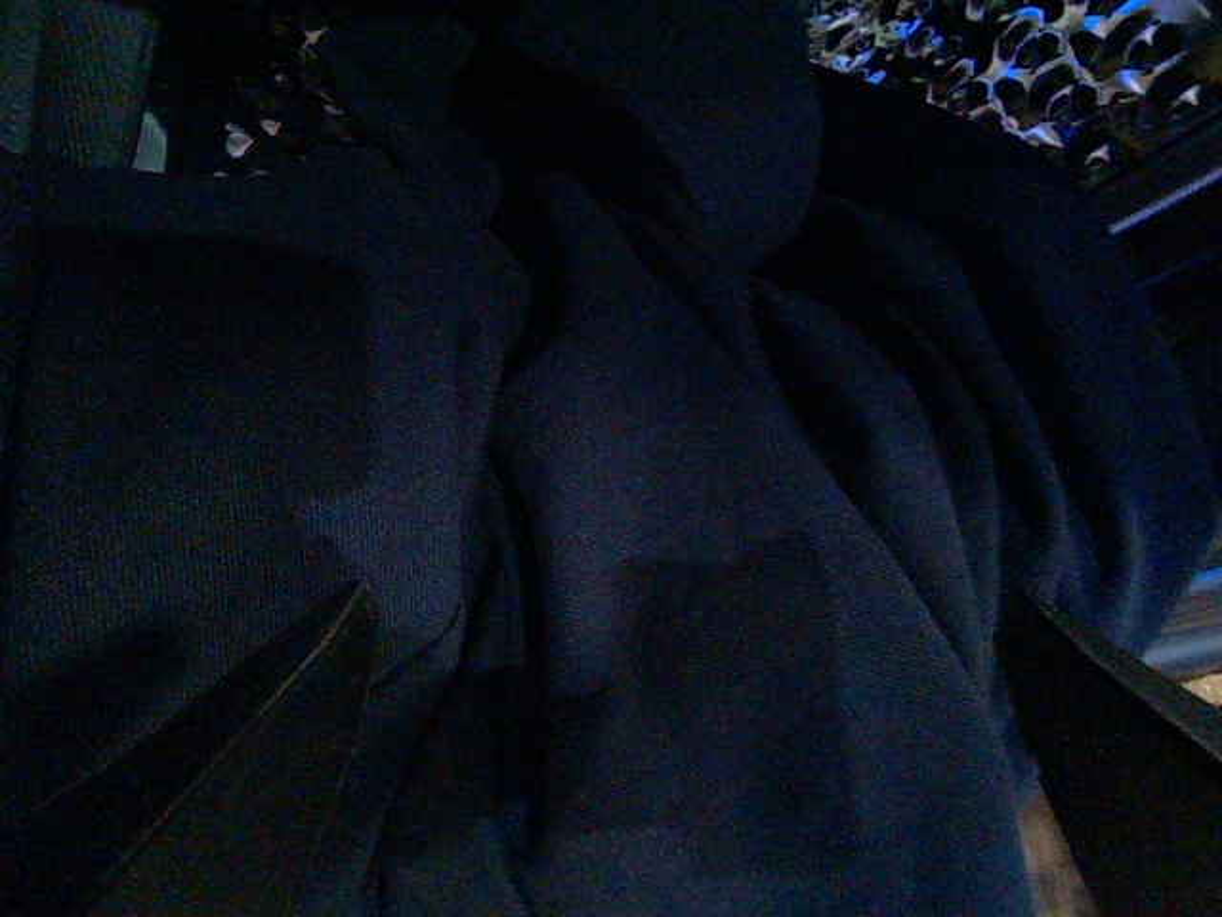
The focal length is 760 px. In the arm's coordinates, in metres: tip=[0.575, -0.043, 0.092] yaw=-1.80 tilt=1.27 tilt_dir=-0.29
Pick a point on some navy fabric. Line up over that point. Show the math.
Navy fabric: at (669, 575)
Where the gripper would land: (635, 709)
Error right in the picture ≈ 0.005 m
Error up in the picture ≈ 0.022 m
Picture right, in the arm's axes = (cos(yaw), sin(yaw)) = (cos(-1.80), sin(-1.80)) = (-0.227, -0.974)
Picture up, in the arm's axes = (-sin(yaw), cos(yaw)) = (0.974, -0.227)
Move = error right × picture right + error up × picture up = 0.005 × (-0.227, -0.974) + 0.022 × (0.974, -0.227) = (0.020, -0.010) m
Goal = tip + move = (0.575, -0.043) + (0.020, -0.010) = (0.595, -0.053) m
Length of the move = √(0.020² + (-0.010)²) = 0.022 m
Already lined up (within 0.02 m)? 0.022 ≥ 0.02, so no
